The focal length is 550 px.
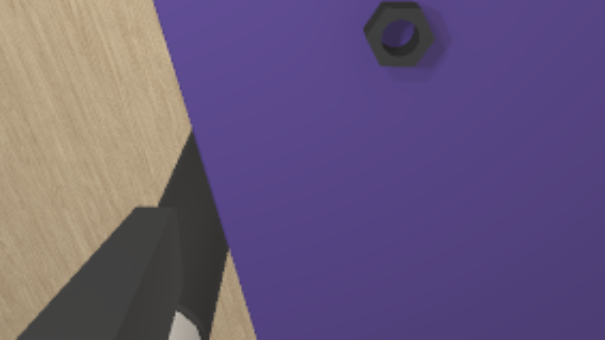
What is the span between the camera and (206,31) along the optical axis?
1.196 ft

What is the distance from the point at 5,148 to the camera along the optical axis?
1423 mm

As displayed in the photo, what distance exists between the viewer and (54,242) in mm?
1574

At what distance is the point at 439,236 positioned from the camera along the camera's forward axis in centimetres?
44.7

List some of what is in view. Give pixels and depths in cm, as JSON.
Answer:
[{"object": "nut", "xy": [407, 50], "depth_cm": 35.7}]

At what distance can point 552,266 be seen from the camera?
1.512 ft
